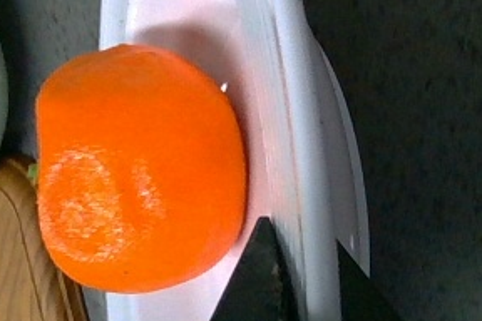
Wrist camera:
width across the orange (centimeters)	5
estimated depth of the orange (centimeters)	14
